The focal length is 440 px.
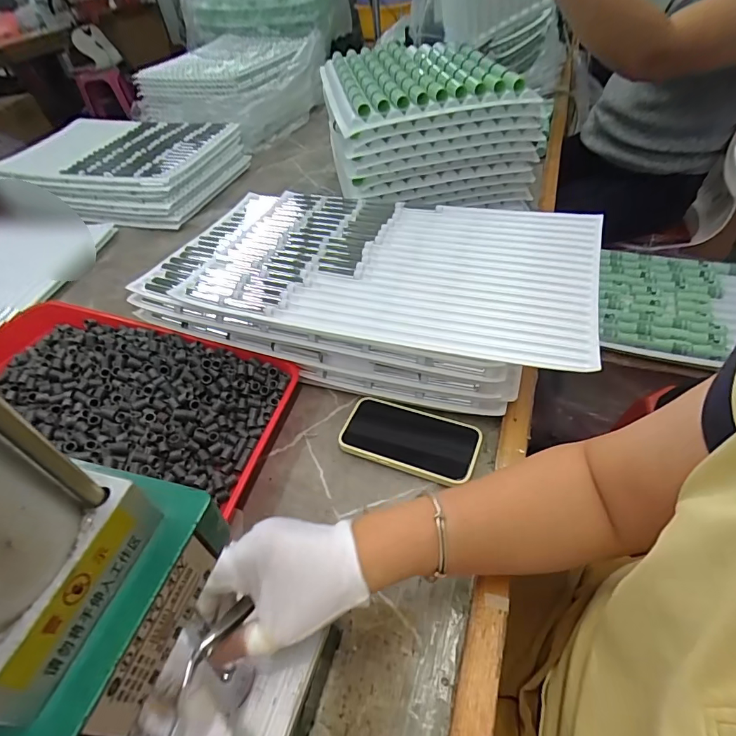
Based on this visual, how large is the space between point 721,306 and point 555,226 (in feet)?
1.63

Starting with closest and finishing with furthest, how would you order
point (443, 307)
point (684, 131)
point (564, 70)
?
point (443, 307) < point (684, 131) < point (564, 70)

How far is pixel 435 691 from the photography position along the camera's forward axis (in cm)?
33.6

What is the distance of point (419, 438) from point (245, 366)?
241mm

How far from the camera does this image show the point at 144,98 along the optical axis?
1.21 metres

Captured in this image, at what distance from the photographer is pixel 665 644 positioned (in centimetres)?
21.8

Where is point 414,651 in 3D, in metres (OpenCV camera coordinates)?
(0.038, 0.232, 0.358)

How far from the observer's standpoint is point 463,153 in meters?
0.70

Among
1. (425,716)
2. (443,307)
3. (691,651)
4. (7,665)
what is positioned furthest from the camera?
(443,307)

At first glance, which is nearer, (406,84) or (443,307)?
(443,307)

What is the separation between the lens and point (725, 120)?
890 millimetres

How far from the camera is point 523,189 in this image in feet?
2.49

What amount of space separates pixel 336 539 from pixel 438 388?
0.23m

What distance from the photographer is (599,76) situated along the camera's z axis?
57.77 inches

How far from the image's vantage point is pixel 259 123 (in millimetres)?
1141

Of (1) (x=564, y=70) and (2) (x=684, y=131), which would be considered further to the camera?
(1) (x=564, y=70)

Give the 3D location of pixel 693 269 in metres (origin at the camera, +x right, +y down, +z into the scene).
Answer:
(0.694, -0.210, 0.931)

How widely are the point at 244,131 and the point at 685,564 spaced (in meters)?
1.23

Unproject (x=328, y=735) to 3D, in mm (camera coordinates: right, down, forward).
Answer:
(-29, 273, 325)

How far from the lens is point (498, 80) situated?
0.66 m

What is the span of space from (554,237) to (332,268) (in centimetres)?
29.8

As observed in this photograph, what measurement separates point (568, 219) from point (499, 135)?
0.645ft
